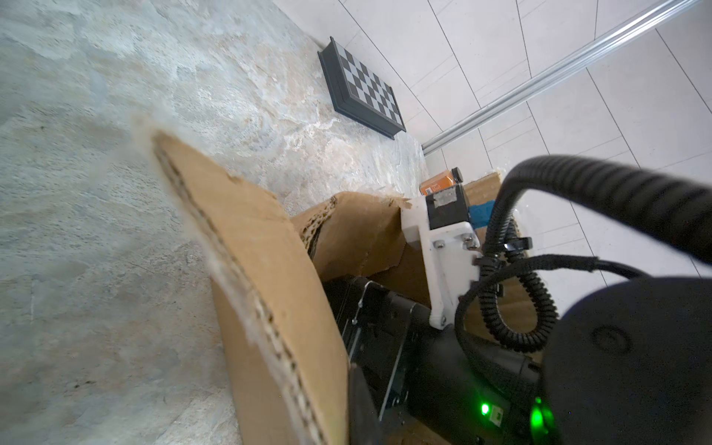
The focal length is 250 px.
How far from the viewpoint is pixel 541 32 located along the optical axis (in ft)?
1.92

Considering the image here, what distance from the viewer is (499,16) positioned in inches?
21.21

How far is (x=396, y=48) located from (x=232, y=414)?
69.2 cm

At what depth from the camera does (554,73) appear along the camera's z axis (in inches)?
26.32

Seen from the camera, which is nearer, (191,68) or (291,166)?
(191,68)

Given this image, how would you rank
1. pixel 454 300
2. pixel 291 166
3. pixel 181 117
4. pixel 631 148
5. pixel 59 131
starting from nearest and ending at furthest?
pixel 454 300, pixel 59 131, pixel 181 117, pixel 291 166, pixel 631 148

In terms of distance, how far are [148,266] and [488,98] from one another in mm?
907

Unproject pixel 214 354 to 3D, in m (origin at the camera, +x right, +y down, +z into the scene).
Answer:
(-0.107, 0.090, 0.206)

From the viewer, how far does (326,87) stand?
1.572ft

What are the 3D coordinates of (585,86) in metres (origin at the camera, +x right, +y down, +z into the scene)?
(0.624, -0.365, 0.642)

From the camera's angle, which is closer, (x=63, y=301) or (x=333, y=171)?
(x=63, y=301)

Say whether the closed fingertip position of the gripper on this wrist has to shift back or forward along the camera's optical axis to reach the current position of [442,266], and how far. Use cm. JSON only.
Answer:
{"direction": "forward", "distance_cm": 6.1}

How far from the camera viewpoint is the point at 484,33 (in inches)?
22.46

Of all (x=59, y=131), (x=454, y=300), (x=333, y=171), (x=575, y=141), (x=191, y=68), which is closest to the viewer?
(x=454, y=300)

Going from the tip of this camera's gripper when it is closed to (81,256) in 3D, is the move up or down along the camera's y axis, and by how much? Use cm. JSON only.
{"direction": "up", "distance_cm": 3.9}

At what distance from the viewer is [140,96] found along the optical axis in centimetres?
22.2

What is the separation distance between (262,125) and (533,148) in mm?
756

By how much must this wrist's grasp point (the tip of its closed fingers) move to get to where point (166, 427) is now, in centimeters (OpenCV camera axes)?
(-12.2, 7.1, 7.7)

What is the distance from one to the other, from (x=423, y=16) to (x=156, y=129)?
0.56 metres

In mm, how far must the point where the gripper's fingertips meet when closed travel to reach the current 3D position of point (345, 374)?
13

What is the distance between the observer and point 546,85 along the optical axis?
2.261 ft

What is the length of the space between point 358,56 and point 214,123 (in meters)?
0.45

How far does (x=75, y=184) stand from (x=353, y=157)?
1.252 feet

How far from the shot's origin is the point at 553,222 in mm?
655

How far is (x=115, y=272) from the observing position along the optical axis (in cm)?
17.5

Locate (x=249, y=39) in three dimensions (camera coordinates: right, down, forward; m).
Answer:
(-0.136, -0.266, 0.356)

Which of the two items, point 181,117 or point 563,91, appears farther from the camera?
point 563,91
